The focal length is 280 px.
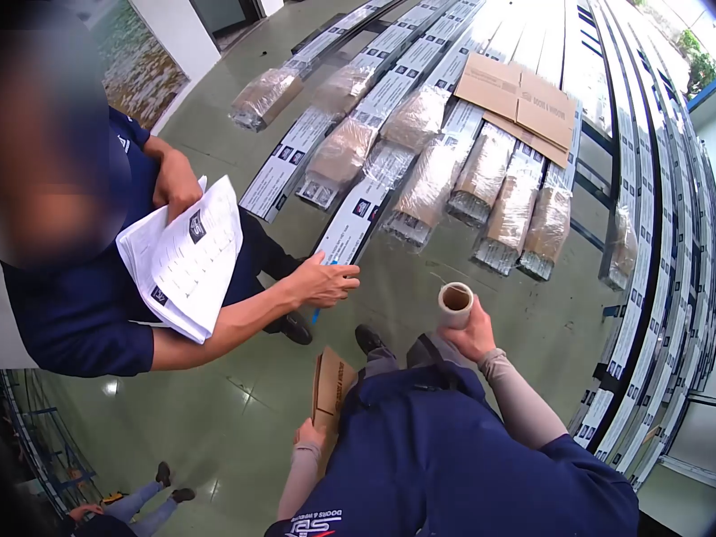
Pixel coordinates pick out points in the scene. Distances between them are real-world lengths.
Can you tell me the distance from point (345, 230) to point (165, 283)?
1.370 feet

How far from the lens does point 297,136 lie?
0.701m

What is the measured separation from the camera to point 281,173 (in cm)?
68.3

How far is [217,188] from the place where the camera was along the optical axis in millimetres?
467

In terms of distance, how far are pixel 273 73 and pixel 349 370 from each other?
1084 millimetres

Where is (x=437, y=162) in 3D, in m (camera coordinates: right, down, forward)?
(0.193, -0.264, 0.626)

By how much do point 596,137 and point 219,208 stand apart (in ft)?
4.339

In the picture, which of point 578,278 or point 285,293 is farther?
point 578,278

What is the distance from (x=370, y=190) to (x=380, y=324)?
3.263 feet

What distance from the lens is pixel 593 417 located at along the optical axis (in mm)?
517

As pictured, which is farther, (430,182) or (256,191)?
(256,191)

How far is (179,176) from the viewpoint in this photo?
0.358 meters

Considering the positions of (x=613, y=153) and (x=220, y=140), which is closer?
(x=613, y=153)

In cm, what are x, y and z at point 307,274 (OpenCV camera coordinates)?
(-9.2, 1.0, 50.1)

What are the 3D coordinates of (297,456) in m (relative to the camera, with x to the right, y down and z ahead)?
(-0.144, 0.427, 0.508)

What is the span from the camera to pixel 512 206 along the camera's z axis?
0.590 m

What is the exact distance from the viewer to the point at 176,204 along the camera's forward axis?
347 millimetres

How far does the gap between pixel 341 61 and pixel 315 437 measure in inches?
47.12

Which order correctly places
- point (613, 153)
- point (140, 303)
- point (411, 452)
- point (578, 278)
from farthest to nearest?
point (578, 278) → point (613, 153) → point (140, 303) → point (411, 452)

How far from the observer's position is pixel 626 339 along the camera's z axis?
54.2 cm

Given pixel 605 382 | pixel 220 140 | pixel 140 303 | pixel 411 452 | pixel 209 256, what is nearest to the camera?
pixel 411 452

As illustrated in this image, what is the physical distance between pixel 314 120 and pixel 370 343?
112.3 centimetres

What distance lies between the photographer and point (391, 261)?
1.501 metres
